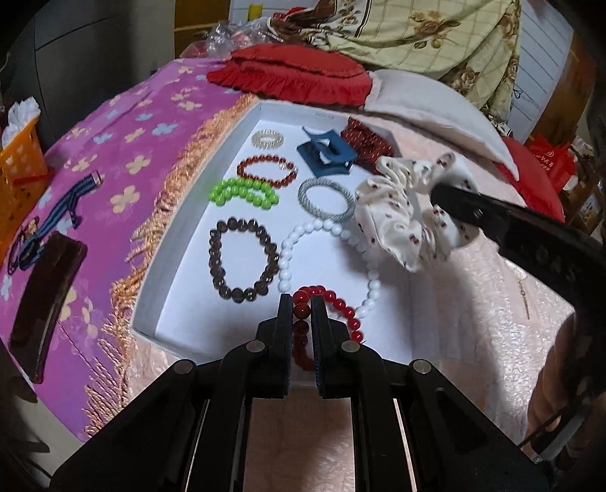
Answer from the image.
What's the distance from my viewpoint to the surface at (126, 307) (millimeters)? It's 145 mm away.
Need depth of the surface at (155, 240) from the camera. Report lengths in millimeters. It's about 186 mm away.
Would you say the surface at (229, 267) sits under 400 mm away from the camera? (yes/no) yes
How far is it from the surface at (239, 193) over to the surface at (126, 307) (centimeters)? roughly 14.8 cm
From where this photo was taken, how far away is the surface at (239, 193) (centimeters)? Approximately 21.8 cm.
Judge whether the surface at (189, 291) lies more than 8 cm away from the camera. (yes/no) yes
